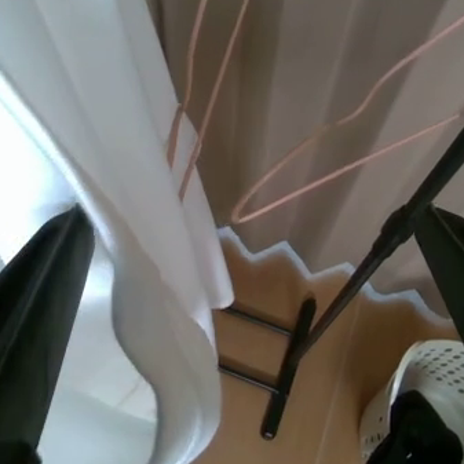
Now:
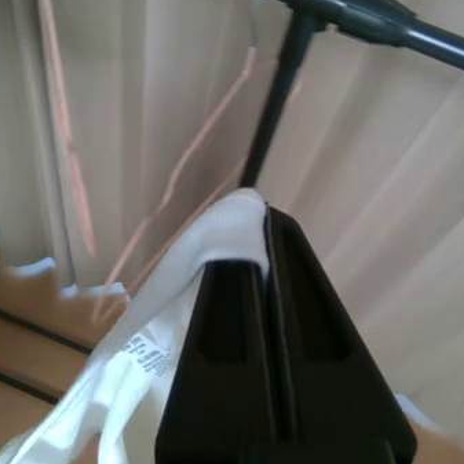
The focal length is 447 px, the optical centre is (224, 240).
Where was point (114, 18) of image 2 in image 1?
out of view
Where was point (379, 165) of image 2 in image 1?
out of view
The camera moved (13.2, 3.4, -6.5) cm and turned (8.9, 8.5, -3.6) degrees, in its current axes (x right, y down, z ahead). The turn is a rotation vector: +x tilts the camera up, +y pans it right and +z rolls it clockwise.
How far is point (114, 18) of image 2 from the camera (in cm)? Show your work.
Same point in image 1: out of view, so can't triangulate
Depth ≈ 65.7 cm
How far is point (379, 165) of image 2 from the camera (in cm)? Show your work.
Same point in image 1: out of view, so can't triangulate
Depth ≈ 69.9 cm
